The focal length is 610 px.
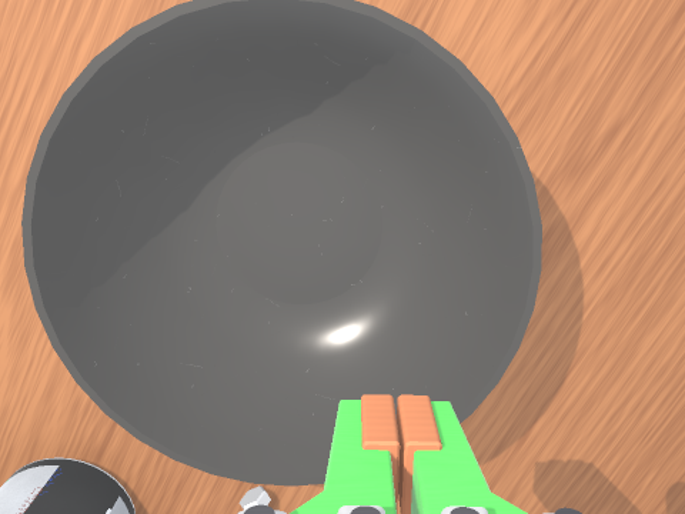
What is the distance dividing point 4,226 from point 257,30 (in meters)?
0.144

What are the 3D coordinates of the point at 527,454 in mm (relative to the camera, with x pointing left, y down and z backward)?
(-89, 95, -288)

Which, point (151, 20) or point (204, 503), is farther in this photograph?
point (204, 503)

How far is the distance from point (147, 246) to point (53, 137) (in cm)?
6.3

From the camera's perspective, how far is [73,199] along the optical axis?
21.2 cm

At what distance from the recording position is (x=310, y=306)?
26.3 centimetres

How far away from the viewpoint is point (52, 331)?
0.209m

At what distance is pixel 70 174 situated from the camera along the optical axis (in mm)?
207

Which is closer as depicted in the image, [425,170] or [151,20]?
[151,20]

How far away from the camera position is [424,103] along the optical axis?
212mm

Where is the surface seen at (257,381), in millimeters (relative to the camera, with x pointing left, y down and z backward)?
(35, 52, -253)

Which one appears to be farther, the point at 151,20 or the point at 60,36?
the point at 60,36

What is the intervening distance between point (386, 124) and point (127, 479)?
0.208 meters

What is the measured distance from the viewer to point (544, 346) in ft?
0.890

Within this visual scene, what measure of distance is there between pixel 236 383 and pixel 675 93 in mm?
213

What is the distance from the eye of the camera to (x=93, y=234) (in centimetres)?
22.4

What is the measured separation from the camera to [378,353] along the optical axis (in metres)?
0.253
